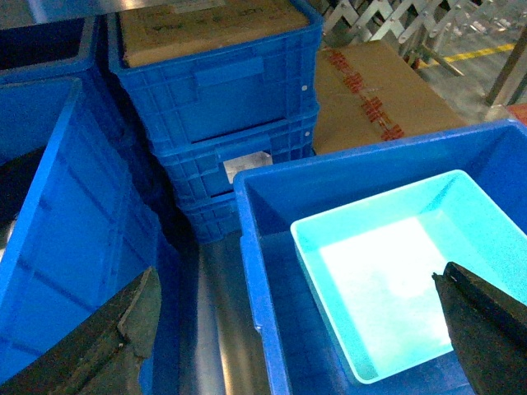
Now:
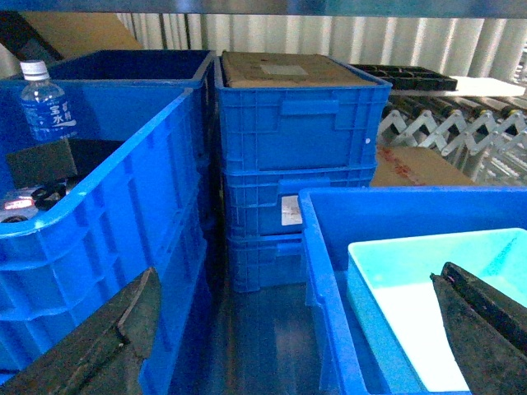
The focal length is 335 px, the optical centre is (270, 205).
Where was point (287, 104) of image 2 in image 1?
[202, 75]
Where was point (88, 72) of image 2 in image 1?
out of view
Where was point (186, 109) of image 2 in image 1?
[82, 113]
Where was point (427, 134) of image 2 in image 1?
[383, 21]
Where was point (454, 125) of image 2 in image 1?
[411, 5]
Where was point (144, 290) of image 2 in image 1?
on the gripper
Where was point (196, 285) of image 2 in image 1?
[157, 266]
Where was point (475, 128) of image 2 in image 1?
[436, 5]
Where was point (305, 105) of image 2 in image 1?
[224, 71]
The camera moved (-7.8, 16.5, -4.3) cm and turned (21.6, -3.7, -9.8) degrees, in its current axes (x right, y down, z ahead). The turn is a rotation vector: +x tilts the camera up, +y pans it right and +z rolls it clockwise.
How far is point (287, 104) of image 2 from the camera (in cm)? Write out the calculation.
In image 1: (202, 75)
Lens distortion: small
With the camera's turn undone = (202, 75) rotated by (-21.6, 3.7, 9.8) degrees = (239, 200)
Disparity in y = 200 - 104 = 96 px
Pixels from centre = 200 - 205 = -5 px
Depth = (focal length * move down - pixels from centre * move ahead) / disparity = (335 * 16.5 - (-5) * (-4.3)) / 96 = (5527.5 - 21.5) / 96 = 5506 / 96 = 57.4 cm
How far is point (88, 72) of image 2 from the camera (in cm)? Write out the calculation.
In image 1: out of view, so can't triangulate
Depth ~ 82.5 cm
